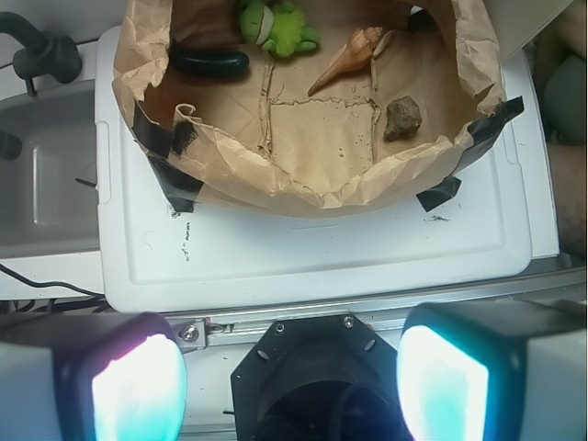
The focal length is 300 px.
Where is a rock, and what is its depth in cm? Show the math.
Pixel: (403, 118)
Edges: (403, 96), (403, 139)
Apparent size = 139 - 96 = 43 px
Actual size ≈ 3.8 cm
Distance = focal length × actual size / apparent size = 300 × 3.8 / 43 = 26.5 cm
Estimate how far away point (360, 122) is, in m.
0.292
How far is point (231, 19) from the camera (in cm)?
28.1
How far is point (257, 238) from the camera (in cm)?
28.1
